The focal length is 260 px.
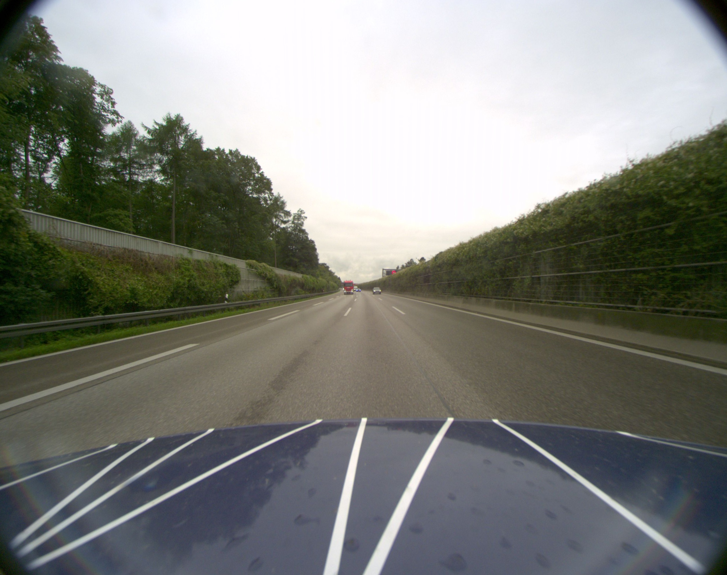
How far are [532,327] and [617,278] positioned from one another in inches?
116

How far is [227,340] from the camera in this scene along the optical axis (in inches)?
349

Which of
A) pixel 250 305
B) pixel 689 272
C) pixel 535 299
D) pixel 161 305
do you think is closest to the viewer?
pixel 689 272

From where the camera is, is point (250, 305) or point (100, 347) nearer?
point (100, 347)

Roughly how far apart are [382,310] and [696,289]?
46.6 feet

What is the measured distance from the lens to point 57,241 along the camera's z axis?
9.16m

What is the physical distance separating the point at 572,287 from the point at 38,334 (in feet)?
54.8

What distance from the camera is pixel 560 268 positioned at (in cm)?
961

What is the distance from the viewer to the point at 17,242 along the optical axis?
7.70 m

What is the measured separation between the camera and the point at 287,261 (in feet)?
201

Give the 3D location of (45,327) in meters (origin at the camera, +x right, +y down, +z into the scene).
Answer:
(-11.14, 1.28, 8.92)

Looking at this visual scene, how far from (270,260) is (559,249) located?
7945 centimetres

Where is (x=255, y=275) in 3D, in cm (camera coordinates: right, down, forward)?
(-1134, -150, 2635)

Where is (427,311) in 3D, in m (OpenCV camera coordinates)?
(4.03, 1.39, 16.52)

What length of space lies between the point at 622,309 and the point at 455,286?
44.2ft

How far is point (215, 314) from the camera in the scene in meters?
18.1

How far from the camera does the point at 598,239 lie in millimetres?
7970

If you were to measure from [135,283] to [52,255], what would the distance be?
3002mm

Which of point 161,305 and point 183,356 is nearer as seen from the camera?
point 183,356

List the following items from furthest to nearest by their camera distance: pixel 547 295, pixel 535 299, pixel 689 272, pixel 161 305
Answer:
pixel 161 305
pixel 535 299
pixel 547 295
pixel 689 272

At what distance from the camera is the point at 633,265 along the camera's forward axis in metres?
6.81

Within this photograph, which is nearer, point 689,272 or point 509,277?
point 689,272

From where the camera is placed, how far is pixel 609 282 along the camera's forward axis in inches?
302
